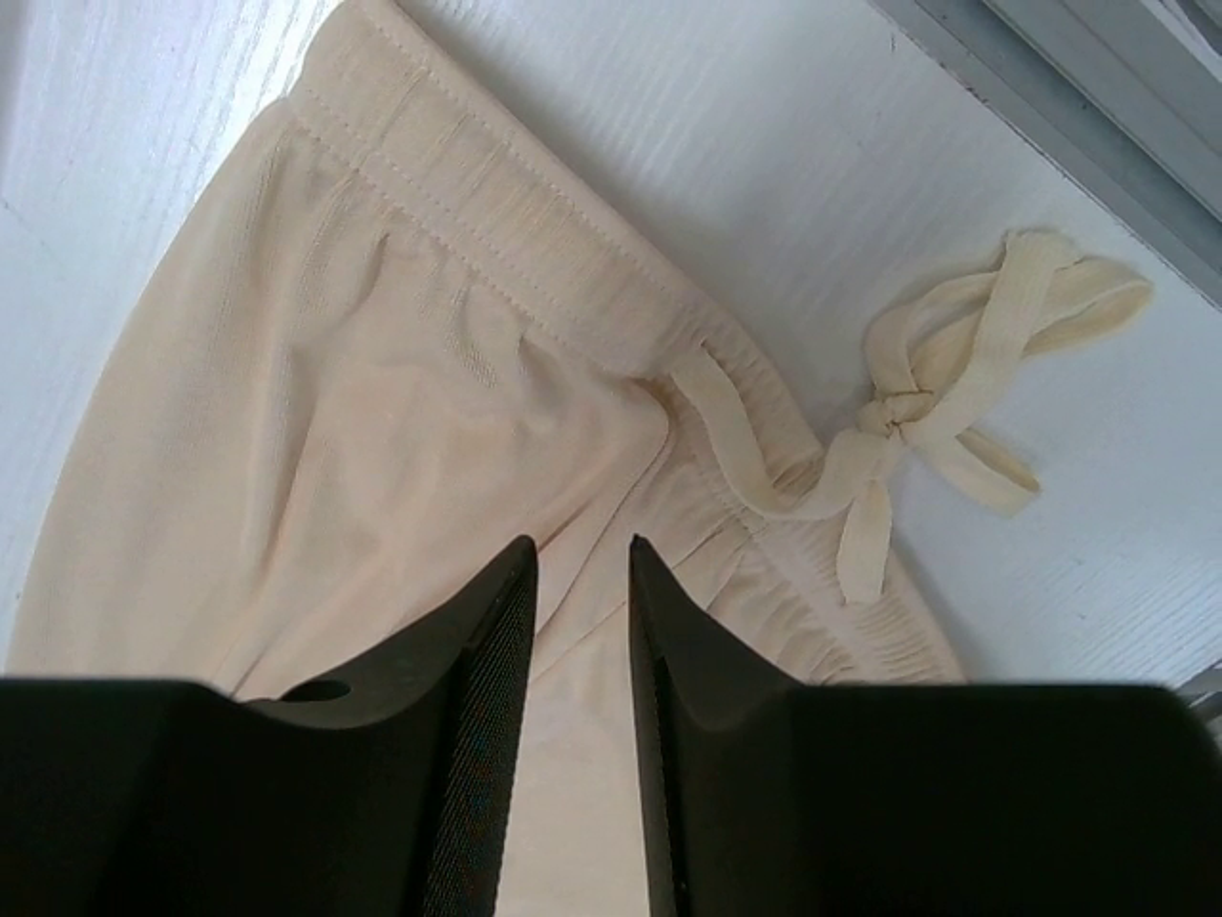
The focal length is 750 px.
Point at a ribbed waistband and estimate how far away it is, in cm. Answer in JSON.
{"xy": [384, 96], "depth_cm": 17.5}
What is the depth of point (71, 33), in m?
0.17
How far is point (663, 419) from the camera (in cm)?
21.9
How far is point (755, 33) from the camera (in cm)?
16.9
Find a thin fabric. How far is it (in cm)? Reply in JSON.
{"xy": [401, 354], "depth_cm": 20.8}
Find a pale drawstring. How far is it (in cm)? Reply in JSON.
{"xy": [944, 354], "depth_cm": 20.7}
